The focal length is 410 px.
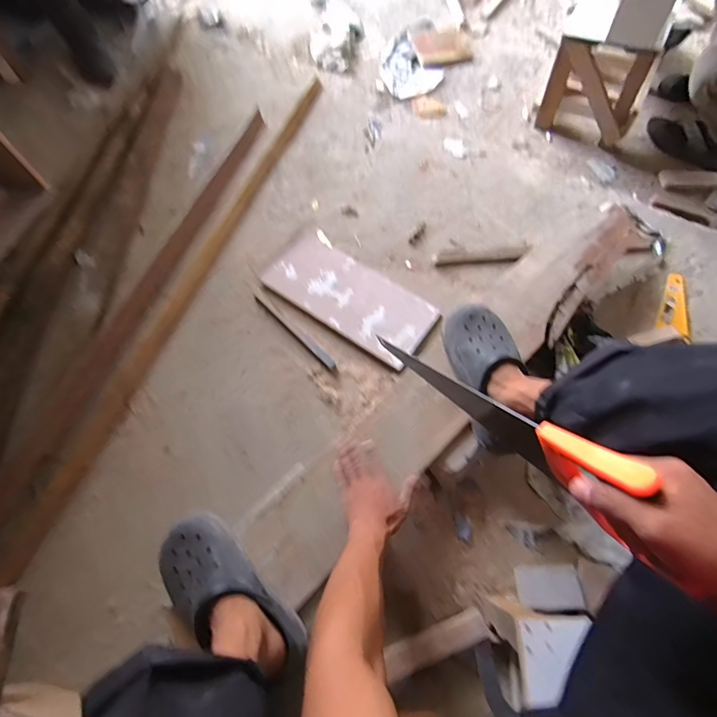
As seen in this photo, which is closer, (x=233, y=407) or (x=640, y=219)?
(x=233, y=407)

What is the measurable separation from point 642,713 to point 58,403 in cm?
97.8

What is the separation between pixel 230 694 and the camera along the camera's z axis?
37.5 cm

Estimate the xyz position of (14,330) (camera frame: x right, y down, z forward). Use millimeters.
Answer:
(-735, -60, 865)

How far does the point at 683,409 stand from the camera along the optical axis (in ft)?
1.265

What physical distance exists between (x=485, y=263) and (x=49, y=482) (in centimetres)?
99.5

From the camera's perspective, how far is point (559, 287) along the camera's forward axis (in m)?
0.839

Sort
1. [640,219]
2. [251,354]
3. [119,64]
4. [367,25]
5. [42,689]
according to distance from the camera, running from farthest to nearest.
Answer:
[367,25], [119,64], [640,219], [251,354], [42,689]

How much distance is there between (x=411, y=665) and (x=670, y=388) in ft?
1.738

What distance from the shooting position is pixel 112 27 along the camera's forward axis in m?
1.266

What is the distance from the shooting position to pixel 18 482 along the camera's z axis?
734mm

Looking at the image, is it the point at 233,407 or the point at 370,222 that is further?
the point at 370,222

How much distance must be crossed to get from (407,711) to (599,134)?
1410 mm

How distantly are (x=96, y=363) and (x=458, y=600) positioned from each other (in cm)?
83.1

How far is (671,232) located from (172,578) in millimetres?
1267

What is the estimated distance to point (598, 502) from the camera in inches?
12.20

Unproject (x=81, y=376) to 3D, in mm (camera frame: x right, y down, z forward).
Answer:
(-564, 37, 825)

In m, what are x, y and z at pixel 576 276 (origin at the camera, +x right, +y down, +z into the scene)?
(0.455, -0.172, 0.847)

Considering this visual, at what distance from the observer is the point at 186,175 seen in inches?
42.80

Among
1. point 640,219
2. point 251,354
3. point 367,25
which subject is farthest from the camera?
point 367,25

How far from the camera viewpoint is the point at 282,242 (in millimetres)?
992

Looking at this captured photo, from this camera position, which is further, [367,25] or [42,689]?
[367,25]

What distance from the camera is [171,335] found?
0.899 metres
